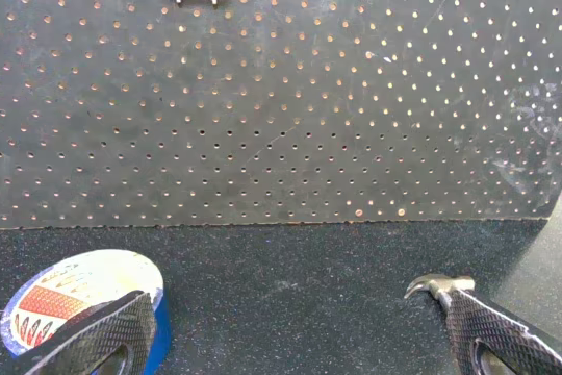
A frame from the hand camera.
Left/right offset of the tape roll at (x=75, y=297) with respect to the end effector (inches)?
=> 6.8 inches left.
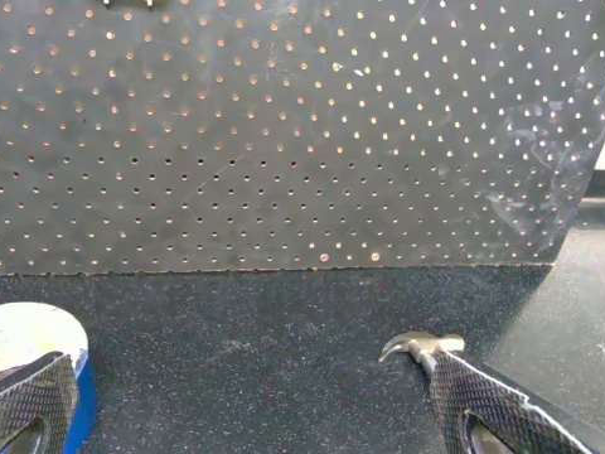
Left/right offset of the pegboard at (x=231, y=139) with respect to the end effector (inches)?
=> 0.9 inches left.
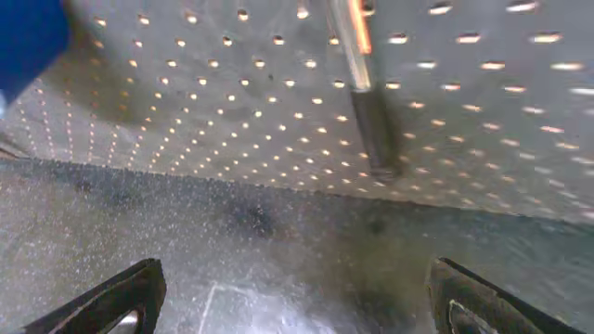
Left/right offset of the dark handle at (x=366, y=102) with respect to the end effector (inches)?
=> 1.4 inches right.
